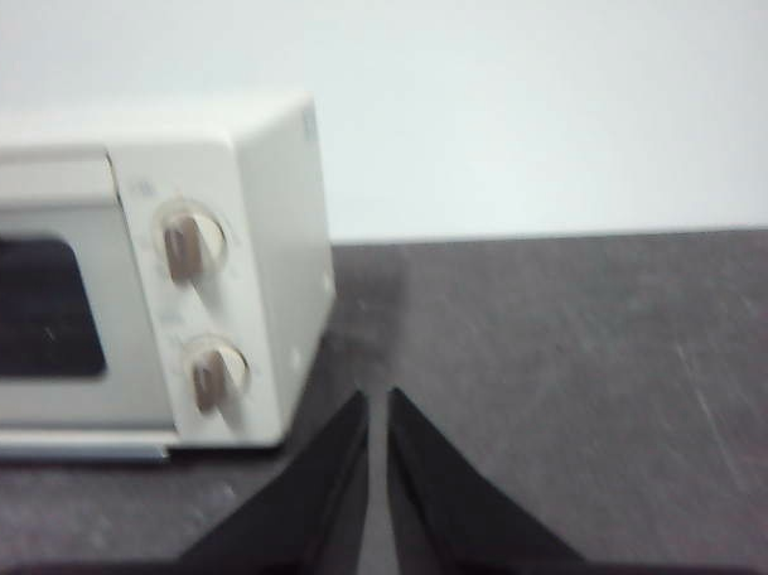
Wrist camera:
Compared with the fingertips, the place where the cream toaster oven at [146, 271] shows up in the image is higher.
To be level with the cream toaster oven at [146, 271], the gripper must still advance 17.4 centimeters.
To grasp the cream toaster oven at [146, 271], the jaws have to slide left.
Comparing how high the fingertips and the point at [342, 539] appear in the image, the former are higher.
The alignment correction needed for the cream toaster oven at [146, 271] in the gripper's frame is 12.0 centimeters to the left and 3.7 centimeters down.
